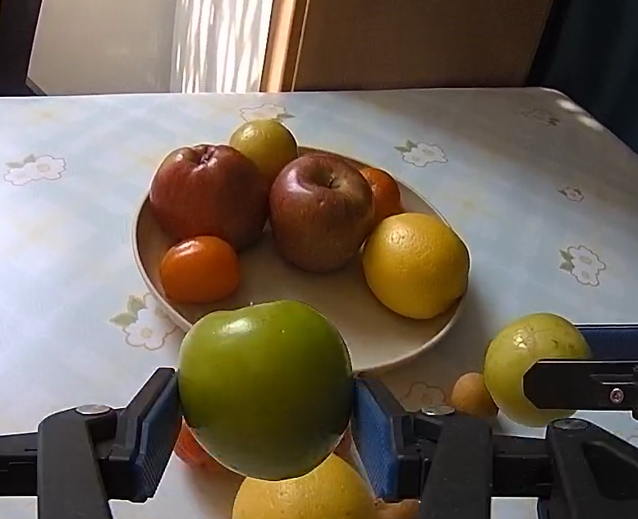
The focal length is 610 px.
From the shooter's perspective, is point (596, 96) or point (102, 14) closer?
point (596, 96)

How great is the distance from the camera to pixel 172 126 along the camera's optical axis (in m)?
0.469

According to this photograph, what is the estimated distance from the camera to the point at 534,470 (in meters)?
0.095

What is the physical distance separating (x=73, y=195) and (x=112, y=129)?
0.089m

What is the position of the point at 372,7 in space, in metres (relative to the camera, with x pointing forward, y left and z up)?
(0.563, -0.055, 0.244)

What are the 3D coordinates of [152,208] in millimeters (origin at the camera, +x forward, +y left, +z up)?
(342, 95, 29)

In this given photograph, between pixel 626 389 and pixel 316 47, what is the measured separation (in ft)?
1.544

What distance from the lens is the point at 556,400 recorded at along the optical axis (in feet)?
0.687

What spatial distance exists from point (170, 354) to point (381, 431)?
8.13 inches

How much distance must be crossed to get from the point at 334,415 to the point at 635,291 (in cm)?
36.4

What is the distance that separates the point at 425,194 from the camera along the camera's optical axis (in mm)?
459

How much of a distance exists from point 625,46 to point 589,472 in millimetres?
704

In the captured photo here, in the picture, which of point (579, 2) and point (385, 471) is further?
point (579, 2)

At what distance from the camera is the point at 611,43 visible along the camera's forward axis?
65.1 cm

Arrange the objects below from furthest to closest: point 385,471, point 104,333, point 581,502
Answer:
point 104,333 > point 385,471 > point 581,502

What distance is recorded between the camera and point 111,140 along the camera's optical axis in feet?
1.439

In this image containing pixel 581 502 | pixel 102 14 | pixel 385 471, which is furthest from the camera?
pixel 102 14

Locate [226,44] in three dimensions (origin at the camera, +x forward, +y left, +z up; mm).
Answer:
(791, 123, 291)

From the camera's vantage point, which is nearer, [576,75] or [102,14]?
[576,75]

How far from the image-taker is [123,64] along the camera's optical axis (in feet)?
3.668

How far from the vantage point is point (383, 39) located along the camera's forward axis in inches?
23.35

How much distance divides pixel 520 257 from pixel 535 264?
1.2cm

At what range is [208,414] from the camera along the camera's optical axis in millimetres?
134
